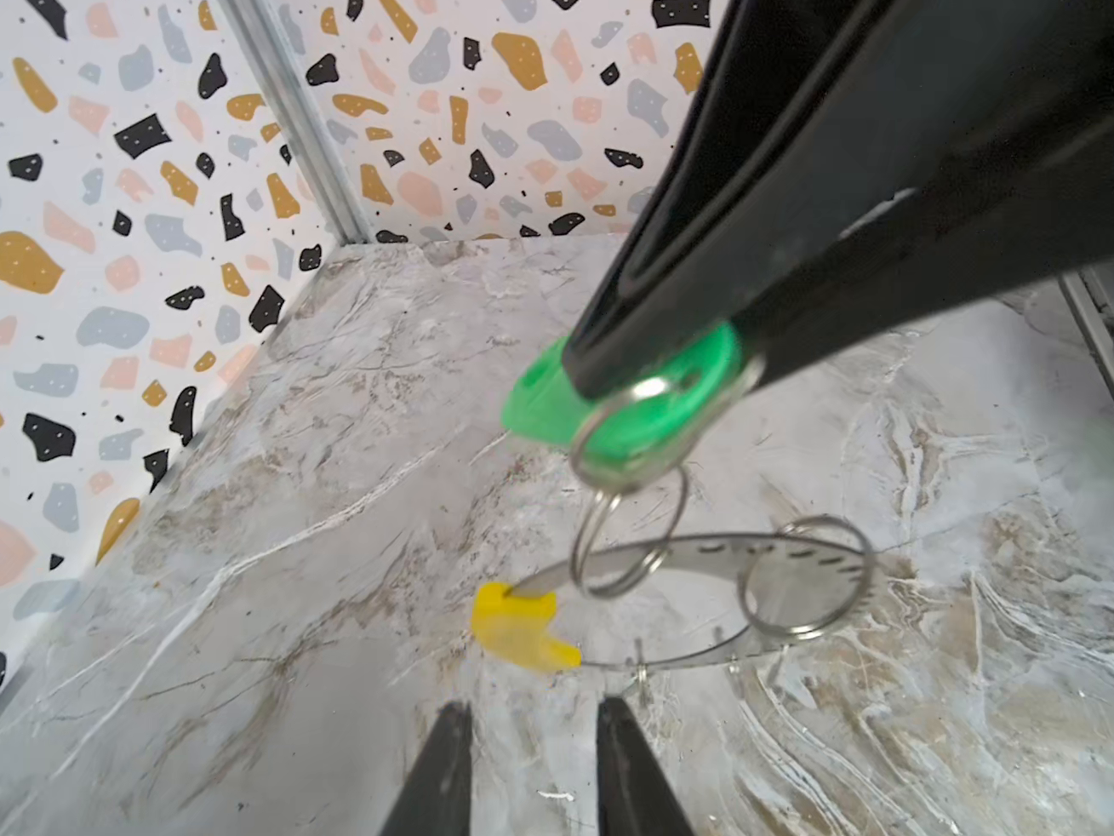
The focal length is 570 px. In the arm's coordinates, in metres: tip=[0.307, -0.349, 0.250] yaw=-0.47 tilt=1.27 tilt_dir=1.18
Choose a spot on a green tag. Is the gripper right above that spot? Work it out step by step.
Green tag: at (707, 360)
Going straight down, the gripper lands: below the picture
Offset right in the picture ≈ 0.035 m
Offset up in the picture ≈ 0.019 m
Picture right, in the arm's axes = (cos(yaw), sin(yaw)) = (cos(-0.47), sin(-0.47)) = (0.892, -0.453)
Picture up, in the arm's axes = (-sin(yaw), cos(yaw)) = (0.453, 0.892)
Move = offset right * picture right + offset up * picture up = 0.035 * (0.892, -0.453) + 0.019 * (0.453, 0.892) = (0.040, 0.001) m
Target = tip + move = (0.307, -0.349) + (0.040, 0.001) = (0.347, -0.348) m
Length of the move = sqrt(0.040^2 + 0.001^2) = 0.040 m
Lined up (within 0.02 m)? 0.040 >= 0.02, so no
